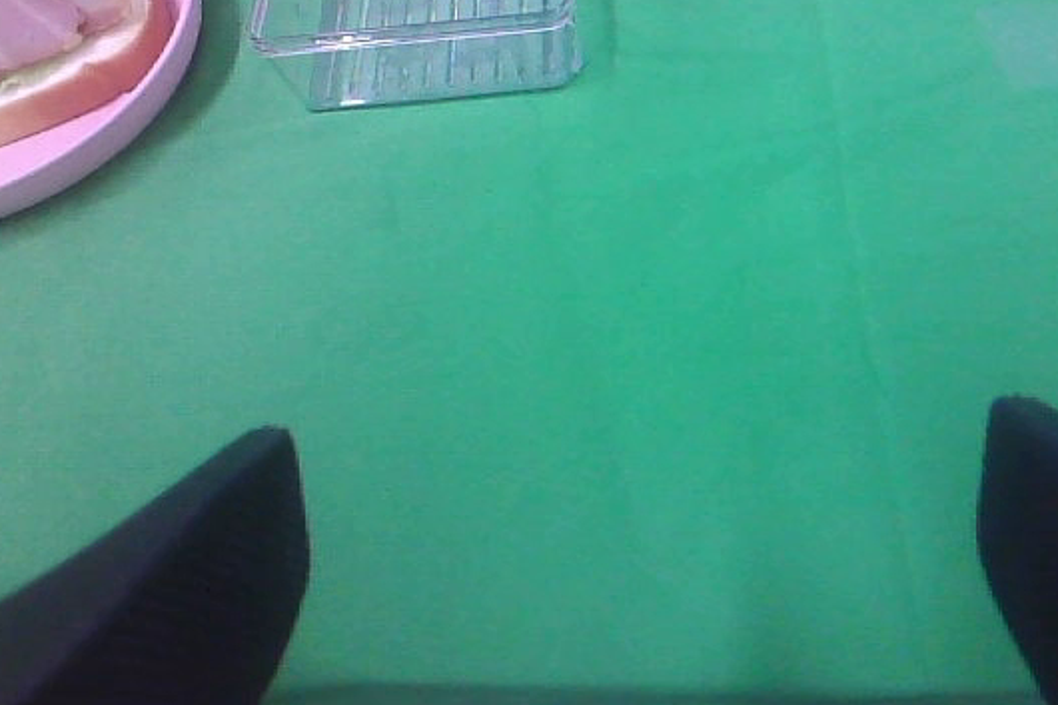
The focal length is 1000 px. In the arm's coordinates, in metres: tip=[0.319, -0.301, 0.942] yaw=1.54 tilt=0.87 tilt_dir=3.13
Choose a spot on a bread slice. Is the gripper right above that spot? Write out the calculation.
Bread slice: pixel (54, 90)
Spot straight below the gripper: (622, 661)
Offset right in the image ≈ -0.245 m
Offset up in the image ≈ 0.229 m
Image right, in the arm's axes = (cos(yaw), sin(yaw)) = (cos(1.54), sin(1.54)) = (0.031, 1.000)
Image up, in the arm's axes = (-sin(yaw), cos(yaw)) = (-1.000, 0.031)
Move = offset right × image right + offset up × image up = -0.245 × (0.031, 1.000) + 0.229 × (-1.000, 0.031) = (-0.237, -0.238) m
Goal = tip + move = (0.319, -0.301) + (-0.237, -0.238) = (0.082, -0.539) m
Length of the move = √((-0.237)² + (-0.238)²) = 0.336 m
Lined up (within 0.02 m)? 0.336 ≥ 0.02, so no
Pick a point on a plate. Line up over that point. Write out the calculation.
Plate: pixel (32, 168)
Spot straight below the gripper: (622, 661)
Offset right in the image ≈ -0.233 m
Offset up in the image ≈ 0.179 m
Image right, in the arm's axes = (cos(yaw), sin(yaw)) = (cos(1.54), sin(1.54)) = (0.031, 1.000)
Image up, in the arm's axes = (-sin(yaw), cos(yaw)) = (-1.000, 0.031)
Move = offset right × image right + offset up × image up = -0.233 × (0.031, 1.000) + 0.179 × (-1.000, 0.031) = (-0.186, -0.227) m
Goal = tip + move = (0.319, -0.301) + (-0.186, -0.227) = (0.133, -0.528) m
Length of the move = √((-0.186)² + (-0.227)²) = 0.293 m
Lined up before moving (within 0.02 m)? 0.293 ≥ 0.02, so no
